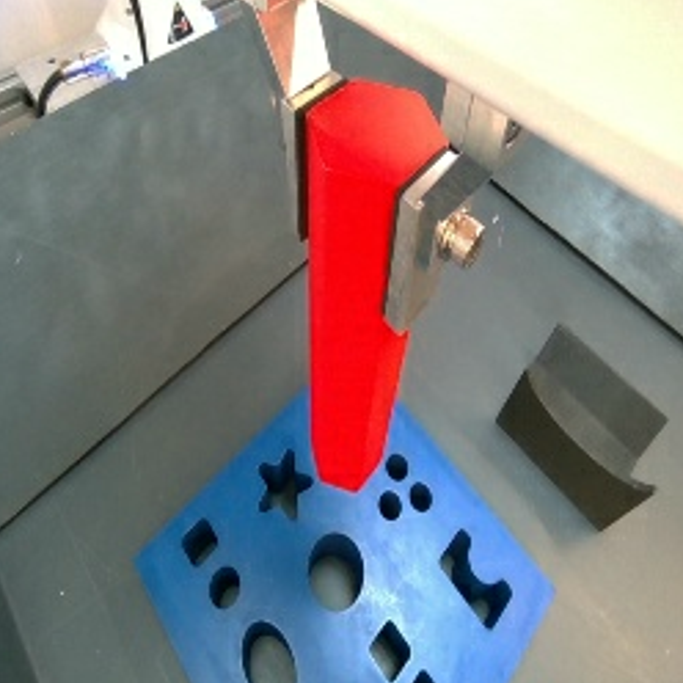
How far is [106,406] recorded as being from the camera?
0.399m

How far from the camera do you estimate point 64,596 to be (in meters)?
0.344

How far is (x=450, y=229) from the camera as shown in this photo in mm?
118

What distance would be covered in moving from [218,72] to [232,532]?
1.108 ft

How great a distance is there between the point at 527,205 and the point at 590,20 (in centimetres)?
57.4

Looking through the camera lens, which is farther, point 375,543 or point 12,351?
point 12,351

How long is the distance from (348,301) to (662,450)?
0.445 metres

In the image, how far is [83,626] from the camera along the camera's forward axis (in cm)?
33.6

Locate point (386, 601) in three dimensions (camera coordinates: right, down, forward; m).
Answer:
(0.033, 0.143, 0.315)

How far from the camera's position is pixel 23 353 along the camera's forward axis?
1.176ft

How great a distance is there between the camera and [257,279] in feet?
1.585

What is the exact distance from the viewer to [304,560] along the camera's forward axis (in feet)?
1.062

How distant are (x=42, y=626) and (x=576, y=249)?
2.093 ft

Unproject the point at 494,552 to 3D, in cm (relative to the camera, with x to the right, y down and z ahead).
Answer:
(11.9, 12.3, 33.6)

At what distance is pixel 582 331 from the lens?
503mm

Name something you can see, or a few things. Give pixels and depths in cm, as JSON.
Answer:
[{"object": "blue board", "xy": [276, 574], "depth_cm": 31.8}, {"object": "long red hexagonal prism", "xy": [353, 320], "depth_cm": 15.5}]

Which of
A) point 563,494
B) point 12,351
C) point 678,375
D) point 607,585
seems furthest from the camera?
point 678,375

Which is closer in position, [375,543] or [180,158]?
[375,543]
